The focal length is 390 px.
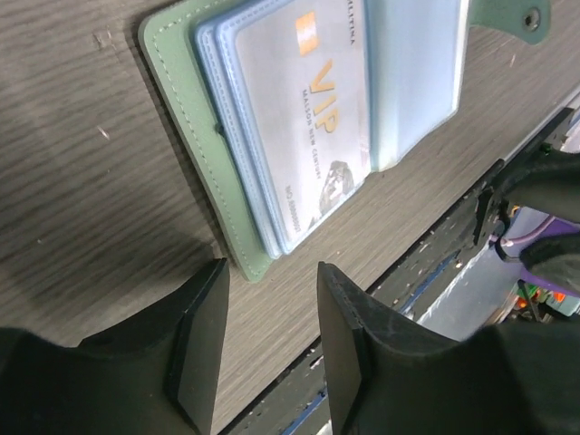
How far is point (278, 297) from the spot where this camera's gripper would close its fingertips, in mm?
48

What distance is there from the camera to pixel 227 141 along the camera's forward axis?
120 mm

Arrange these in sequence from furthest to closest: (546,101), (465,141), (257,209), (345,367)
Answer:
1. (546,101)
2. (465,141)
3. (257,209)
4. (345,367)

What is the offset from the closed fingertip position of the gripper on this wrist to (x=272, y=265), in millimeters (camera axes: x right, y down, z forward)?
(0, 3, 28)

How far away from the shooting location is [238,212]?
13.9 centimetres

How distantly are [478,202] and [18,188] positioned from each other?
363 millimetres

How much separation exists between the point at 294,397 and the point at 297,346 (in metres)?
0.050

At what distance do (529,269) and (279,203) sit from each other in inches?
3.21

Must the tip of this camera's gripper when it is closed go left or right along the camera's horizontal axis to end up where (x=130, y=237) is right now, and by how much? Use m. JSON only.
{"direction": "left", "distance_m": 0.041}

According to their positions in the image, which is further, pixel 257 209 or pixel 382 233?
pixel 382 233

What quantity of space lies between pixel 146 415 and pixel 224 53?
0.283 feet

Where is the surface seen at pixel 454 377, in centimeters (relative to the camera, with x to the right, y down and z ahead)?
(1.7, 1.7, 4.2)

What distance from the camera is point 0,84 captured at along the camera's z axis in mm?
80

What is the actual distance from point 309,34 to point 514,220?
43.1 cm

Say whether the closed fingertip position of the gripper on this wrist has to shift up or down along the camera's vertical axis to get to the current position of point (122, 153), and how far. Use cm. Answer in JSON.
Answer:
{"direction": "up", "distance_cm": 3.6}

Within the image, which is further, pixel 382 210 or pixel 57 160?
pixel 382 210

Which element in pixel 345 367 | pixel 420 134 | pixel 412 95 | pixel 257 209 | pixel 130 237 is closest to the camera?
pixel 345 367

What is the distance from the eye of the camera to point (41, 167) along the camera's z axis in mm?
92

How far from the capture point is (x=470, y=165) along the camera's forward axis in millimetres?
308

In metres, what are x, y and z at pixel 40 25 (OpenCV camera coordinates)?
(-0.053, -0.041, 0.081)

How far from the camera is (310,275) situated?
20.6cm

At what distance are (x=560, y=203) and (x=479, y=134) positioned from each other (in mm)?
186

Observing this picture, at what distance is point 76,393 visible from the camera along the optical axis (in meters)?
0.042

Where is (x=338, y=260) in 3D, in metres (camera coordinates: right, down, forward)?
(0.027, 0.024, 0.220)

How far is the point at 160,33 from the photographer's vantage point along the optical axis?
9.6 cm

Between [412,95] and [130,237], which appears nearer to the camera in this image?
[130,237]

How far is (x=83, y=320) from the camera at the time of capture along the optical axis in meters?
0.119
